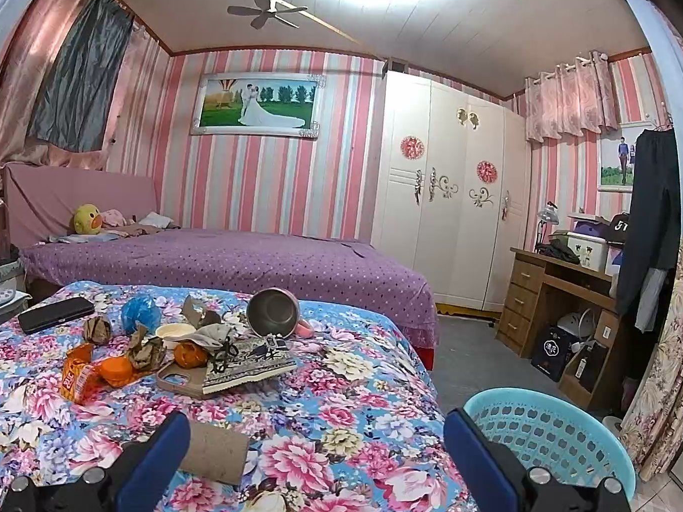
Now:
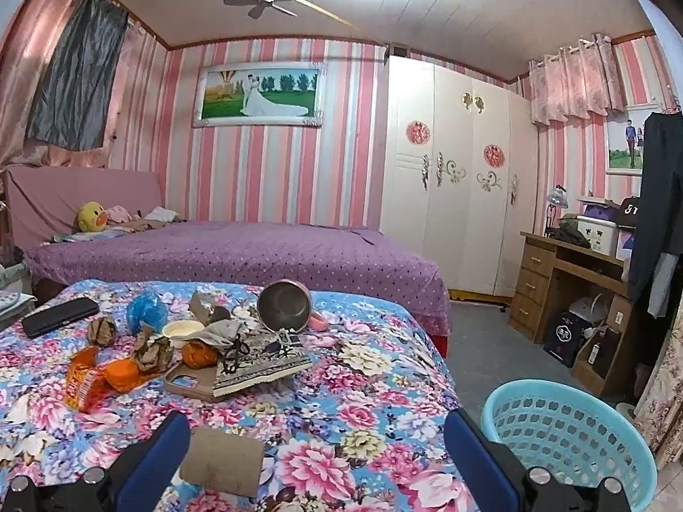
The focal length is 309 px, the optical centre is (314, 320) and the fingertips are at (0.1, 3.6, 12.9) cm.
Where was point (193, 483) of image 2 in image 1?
[181, 471]
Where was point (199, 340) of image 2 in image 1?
[190, 341]
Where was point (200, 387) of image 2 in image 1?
[190, 385]
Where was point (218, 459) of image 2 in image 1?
[205, 451]
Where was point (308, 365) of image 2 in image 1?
[292, 367]
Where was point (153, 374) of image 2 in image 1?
[146, 372]
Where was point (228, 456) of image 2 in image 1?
[215, 448]
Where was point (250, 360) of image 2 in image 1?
[238, 361]
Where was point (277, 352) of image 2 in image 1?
[263, 354]
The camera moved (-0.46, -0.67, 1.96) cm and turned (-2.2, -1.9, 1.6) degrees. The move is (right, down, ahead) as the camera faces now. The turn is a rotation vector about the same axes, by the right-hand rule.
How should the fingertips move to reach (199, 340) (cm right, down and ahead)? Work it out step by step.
Same point in image 1: (190, 341)
Lens distortion: small
Corrected for the turn = (190, 341) rotated by (2.2, 1.9, -1.6) degrees = (202, 332)
Disparity in y = 332 − 340 = -8 px, too small to triangulate
Estimated depth ≈ 32.8 cm
Right of the camera ≈ -13.0 cm
Down from the camera ≈ 2.2 cm
From the fingertips = (right, down, depth) − fingertips = (-13.0, 2.2, 32.8) − (0.1, 3.6, 12.9) = (-13.1, -1.4, 19.9) cm
Is that point where the fingertips would close? no
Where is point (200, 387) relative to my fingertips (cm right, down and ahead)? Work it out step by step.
Same point in image 1: (190, 385)
Lens distortion: too large to triangulate
Estimated depth ≈ 29.5 cm
Right of the camera ≈ -11.7 cm
Down from the camera ≈ 6.8 cm
From the fingertips = (right, down, depth) − fingertips = (-11.7, 6.8, 29.5) − (0.1, 3.6, 12.9) = (-11.8, 3.2, 16.6) cm
Is that point where the fingertips would close? no
